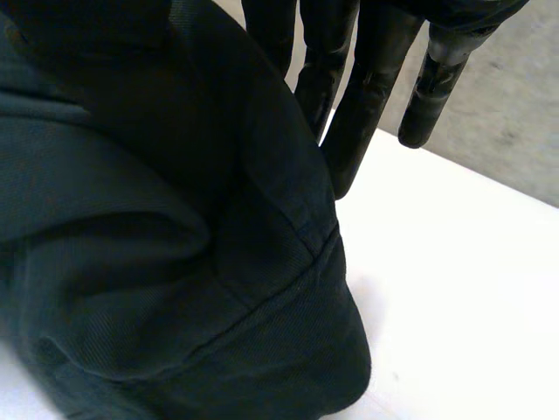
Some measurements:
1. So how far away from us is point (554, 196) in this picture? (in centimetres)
Around 55.9 cm
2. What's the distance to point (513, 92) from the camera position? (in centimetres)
Around 54.8 cm
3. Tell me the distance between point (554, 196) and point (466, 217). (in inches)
Around 10.1 in
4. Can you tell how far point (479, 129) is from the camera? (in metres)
Around 0.591 m
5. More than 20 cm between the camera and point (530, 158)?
Yes
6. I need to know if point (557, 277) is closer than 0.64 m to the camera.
Yes
